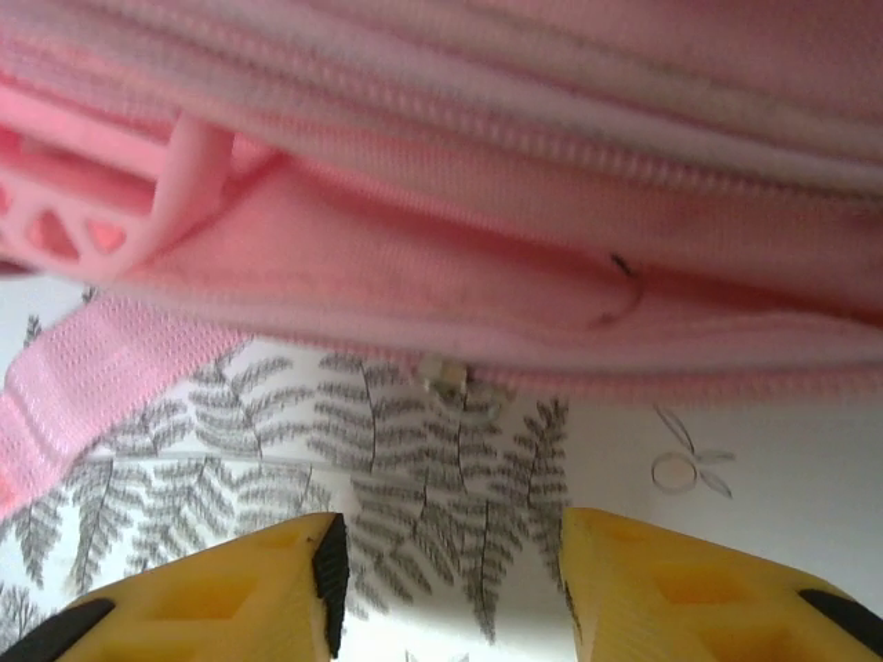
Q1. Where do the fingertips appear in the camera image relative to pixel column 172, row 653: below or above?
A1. In the camera image, the fingertips are above pixel column 172, row 653.

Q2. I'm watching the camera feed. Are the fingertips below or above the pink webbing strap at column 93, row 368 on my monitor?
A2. In the picture, the fingertips are below the pink webbing strap at column 93, row 368.

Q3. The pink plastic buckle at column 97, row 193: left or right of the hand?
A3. Left, as far as I can tell.

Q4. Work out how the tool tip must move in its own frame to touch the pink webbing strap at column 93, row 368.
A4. 0.081 m to the left, 0.012 m up and 0.038 m forward in the hand's frame.

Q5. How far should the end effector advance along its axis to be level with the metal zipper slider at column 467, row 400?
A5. Estimated 0.026 m.

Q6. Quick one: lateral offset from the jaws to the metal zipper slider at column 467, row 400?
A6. It's 0.003 m to the right.

